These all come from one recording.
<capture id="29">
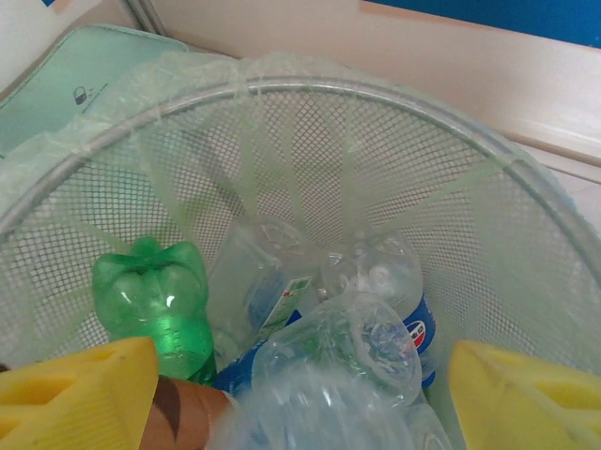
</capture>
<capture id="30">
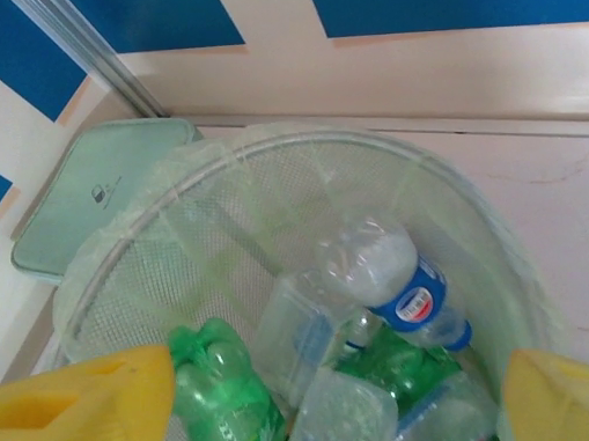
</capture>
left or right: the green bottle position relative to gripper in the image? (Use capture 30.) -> Right
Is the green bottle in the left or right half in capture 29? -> Left
